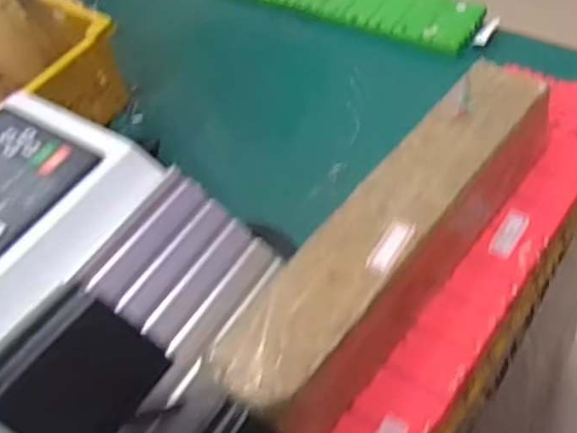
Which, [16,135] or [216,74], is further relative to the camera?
[216,74]

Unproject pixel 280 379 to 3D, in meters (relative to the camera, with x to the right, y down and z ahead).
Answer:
(0.000, 0.083, 0.346)

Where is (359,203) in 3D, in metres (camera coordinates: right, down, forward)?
(0.046, -0.009, 0.398)

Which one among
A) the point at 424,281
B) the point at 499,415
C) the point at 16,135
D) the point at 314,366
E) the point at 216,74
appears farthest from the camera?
the point at 499,415

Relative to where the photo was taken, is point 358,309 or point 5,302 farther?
point 5,302

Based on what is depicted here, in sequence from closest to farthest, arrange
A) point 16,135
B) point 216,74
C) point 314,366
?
point 314,366, point 16,135, point 216,74

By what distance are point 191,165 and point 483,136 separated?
29.1 cm

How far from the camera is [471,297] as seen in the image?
0.40 m

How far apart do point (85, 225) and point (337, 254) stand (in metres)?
0.16

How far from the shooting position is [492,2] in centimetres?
172.1

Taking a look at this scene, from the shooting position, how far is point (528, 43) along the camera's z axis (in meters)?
0.58

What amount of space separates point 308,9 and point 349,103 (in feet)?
0.49

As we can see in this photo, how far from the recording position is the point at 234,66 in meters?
0.68

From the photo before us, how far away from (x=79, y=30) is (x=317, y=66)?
21.3cm

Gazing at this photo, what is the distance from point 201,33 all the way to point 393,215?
42.3 centimetres

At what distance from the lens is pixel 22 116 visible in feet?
1.53

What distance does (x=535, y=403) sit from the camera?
3.421ft

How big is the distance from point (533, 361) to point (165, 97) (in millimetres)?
762

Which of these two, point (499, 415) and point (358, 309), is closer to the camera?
point (358, 309)

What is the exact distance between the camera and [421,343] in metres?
0.39

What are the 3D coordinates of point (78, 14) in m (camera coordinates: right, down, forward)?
(-0.181, -0.184, 0.609)

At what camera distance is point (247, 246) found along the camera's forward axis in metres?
0.44

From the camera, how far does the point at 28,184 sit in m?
0.43
